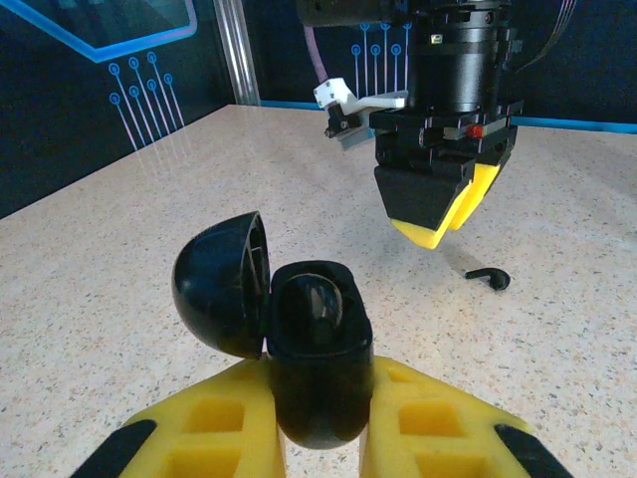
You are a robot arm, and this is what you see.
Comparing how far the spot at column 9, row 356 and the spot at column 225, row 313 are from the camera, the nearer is the spot at column 225, row 313.
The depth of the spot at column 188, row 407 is 67 millimeters.
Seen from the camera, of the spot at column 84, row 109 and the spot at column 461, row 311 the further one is the spot at column 84, row 109.
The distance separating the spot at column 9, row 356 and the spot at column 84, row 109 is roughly 395 millimeters.
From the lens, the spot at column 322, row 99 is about 295 millimeters away.
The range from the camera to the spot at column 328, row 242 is 376 millimeters.
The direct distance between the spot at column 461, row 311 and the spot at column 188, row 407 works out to 257 millimeters.
